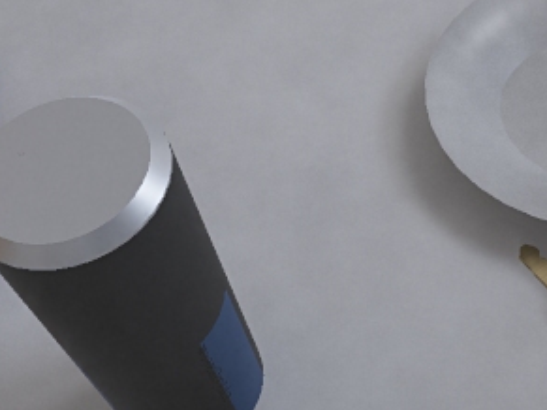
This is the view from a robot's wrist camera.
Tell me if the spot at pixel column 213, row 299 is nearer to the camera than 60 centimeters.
Yes
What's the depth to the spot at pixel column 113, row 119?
23.9 centimeters
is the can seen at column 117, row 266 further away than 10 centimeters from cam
Yes
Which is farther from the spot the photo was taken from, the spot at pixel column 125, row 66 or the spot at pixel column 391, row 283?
The spot at pixel column 125, row 66
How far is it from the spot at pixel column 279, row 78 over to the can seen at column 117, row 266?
21.2 centimeters
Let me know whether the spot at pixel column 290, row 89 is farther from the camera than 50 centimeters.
No
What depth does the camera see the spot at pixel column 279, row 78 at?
42.2 centimeters
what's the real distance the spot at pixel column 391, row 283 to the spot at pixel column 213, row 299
10.2 centimeters
